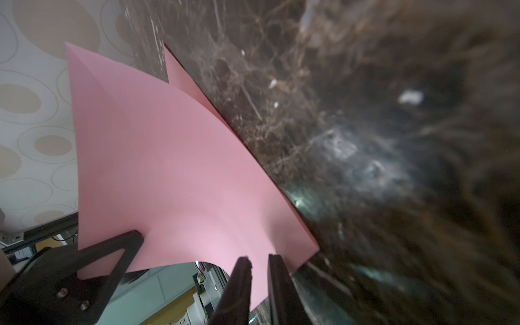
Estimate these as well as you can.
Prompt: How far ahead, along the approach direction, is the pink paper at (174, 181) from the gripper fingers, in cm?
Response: Around 5.9 cm forward.

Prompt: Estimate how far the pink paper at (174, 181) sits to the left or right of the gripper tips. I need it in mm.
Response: About 67 mm left, I think.

